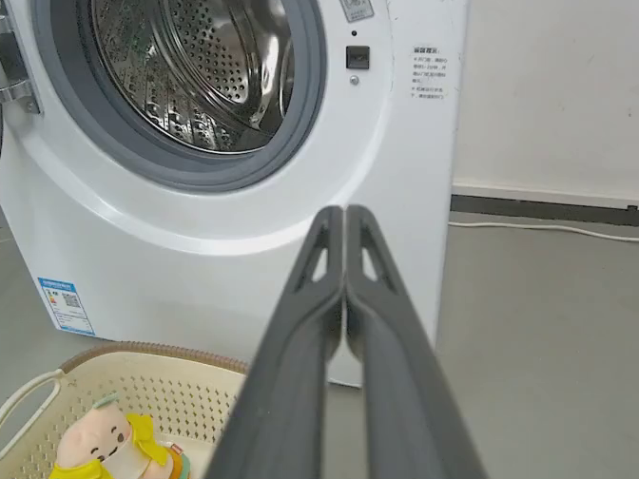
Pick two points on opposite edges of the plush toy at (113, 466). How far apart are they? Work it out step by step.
Physical size ≈ 14.1 cm
Edge pixels: (54, 466), (189, 466)
Size in the image = 189 − 54 = 135 px
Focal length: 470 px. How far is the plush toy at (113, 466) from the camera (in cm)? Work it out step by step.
Distance from the camera = focal length × physical size / size in the image = 470 × 14.1 / 135 = 49.1 cm
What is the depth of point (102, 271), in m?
0.652
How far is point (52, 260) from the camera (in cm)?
67.0
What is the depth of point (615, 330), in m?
0.751
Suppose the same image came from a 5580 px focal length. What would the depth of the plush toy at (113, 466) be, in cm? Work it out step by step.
Distance from the camera = focal length × physical size / size in the image = 5580 × 14.1 / 135 = 582.8 cm
